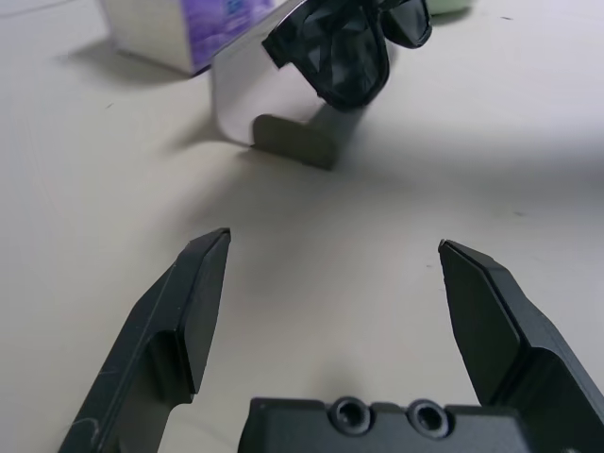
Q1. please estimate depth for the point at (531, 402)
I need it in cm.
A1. It's about 8.1 cm away.

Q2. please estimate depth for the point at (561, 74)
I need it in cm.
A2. It's about 34.9 cm away.

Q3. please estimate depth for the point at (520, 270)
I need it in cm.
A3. It's about 19.7 cm away.

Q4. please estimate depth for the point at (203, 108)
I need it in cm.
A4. It's about 28.3 cm away.

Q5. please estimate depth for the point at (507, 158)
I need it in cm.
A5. It's about 25.9 cm away.

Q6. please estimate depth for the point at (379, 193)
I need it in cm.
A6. It's about 23.0 cm away.

